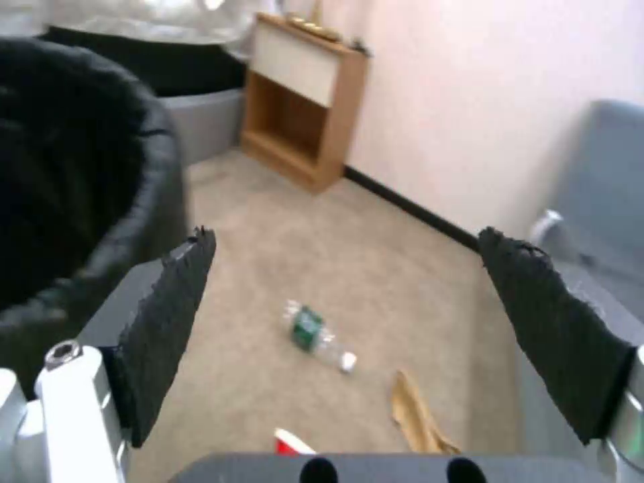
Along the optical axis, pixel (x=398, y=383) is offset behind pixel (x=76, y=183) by thirty-seven centimetres.
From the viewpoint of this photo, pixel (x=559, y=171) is one hundred twenty-four centimetres away.
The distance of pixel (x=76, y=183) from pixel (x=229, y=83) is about one hundred eleven centimetres.
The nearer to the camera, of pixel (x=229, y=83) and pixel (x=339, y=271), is pixel (x=339, y=271).
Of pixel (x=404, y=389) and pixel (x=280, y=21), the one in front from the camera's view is pixel (x=404, y=389).
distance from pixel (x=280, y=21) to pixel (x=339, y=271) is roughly seventy-five centimetres
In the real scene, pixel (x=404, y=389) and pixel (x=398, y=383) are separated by two centimetres, point to point.
